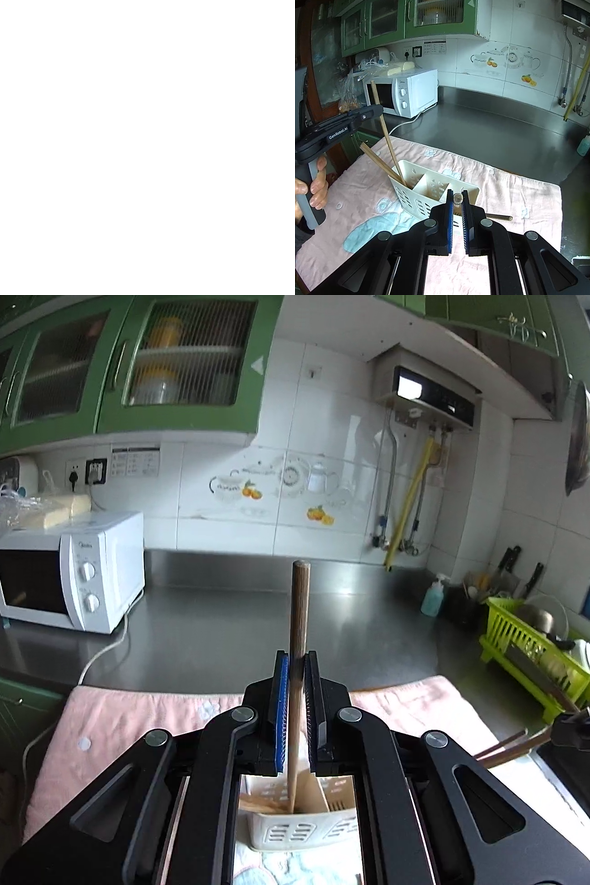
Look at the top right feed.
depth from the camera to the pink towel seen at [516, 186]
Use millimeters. about 441mm
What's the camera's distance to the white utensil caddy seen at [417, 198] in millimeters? about 286mm
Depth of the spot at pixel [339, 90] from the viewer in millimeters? about 960mm
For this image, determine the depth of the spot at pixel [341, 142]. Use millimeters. about 1131mm
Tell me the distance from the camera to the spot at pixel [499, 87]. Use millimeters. about 841mm
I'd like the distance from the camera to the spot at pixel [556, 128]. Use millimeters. about 756mm
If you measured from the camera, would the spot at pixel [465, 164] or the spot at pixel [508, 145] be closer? the spot at pixel [465, 164]
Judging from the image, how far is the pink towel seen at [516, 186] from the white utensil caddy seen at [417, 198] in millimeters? about 336mm
